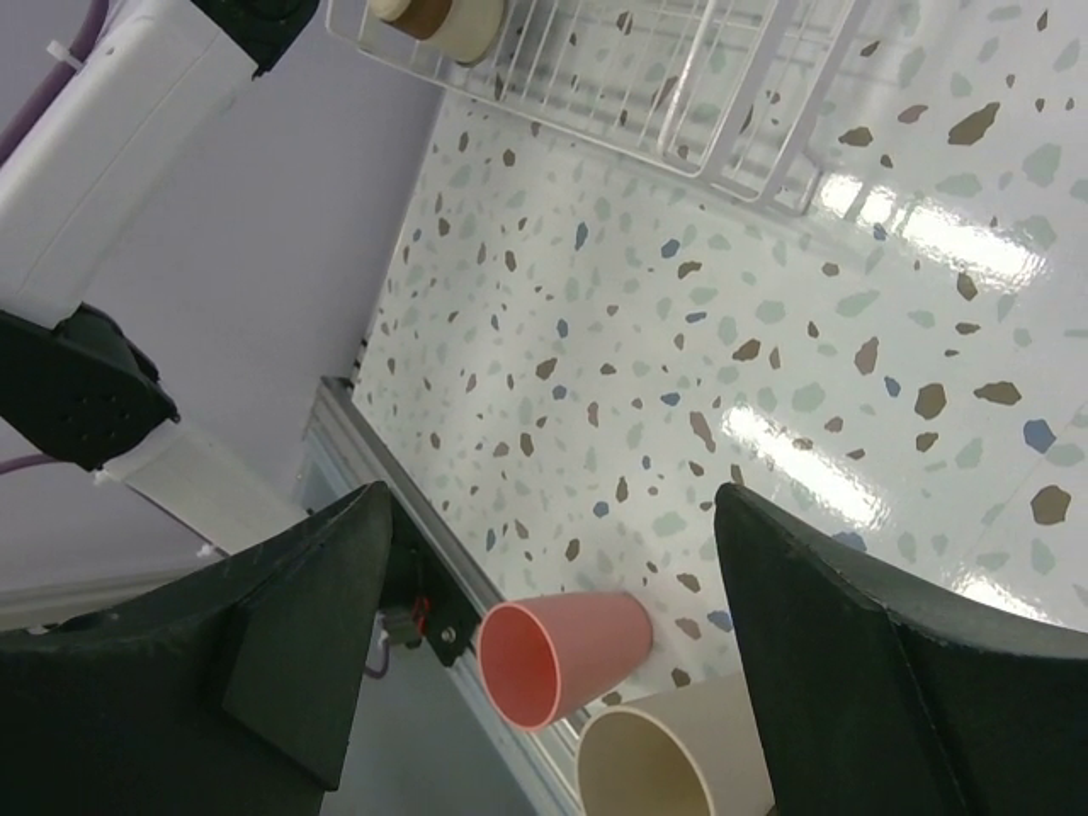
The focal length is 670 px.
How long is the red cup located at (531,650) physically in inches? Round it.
My estimate is 5 inches.
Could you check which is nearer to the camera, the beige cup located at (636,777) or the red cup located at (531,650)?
That would be the beige cup.
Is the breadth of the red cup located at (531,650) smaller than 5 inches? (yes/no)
yes
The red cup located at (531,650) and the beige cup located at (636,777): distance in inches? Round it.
It comes to 5 inches.
